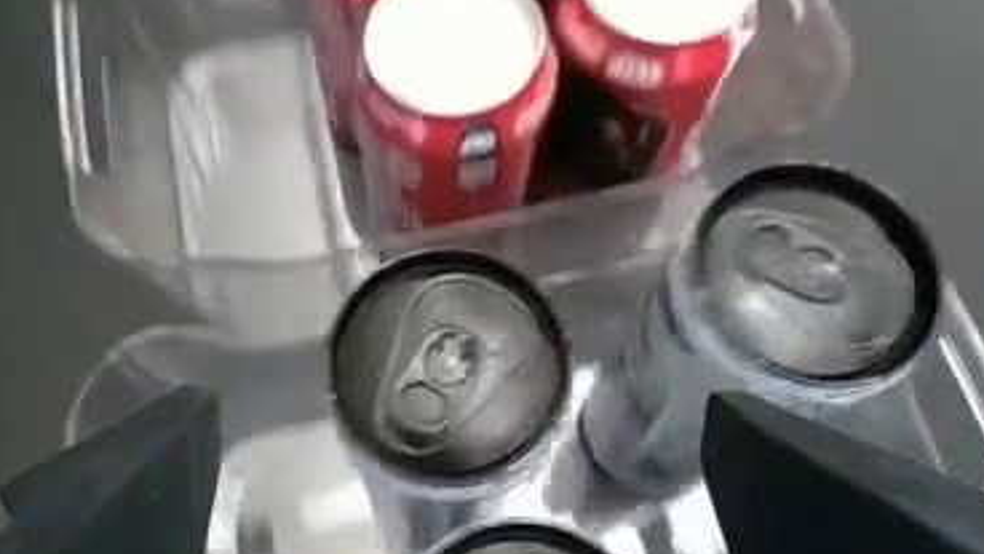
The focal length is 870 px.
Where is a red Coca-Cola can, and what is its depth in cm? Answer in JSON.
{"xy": [461, 57], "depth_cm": 25.8}
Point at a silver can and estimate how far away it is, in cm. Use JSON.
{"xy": [798, 295], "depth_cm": 18.8}
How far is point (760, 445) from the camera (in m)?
0.09
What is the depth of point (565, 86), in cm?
28.9
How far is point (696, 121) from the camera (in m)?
0.29
